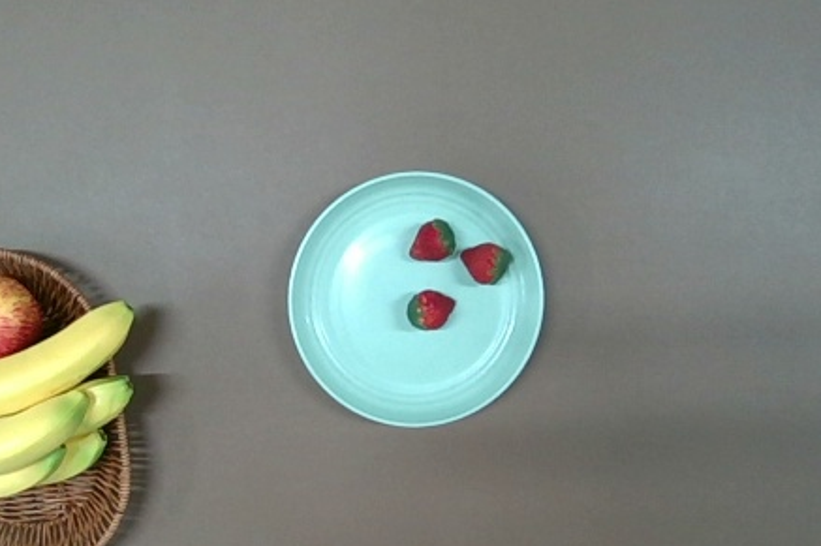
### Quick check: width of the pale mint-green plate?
Around 0.200 metres

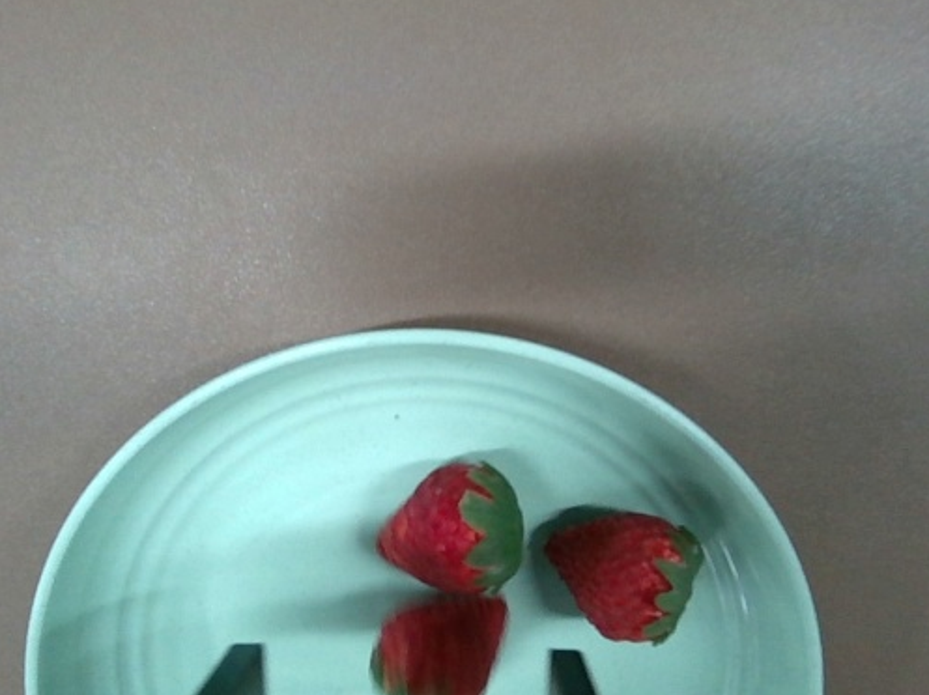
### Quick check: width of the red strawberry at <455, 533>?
Around 0.029 metres

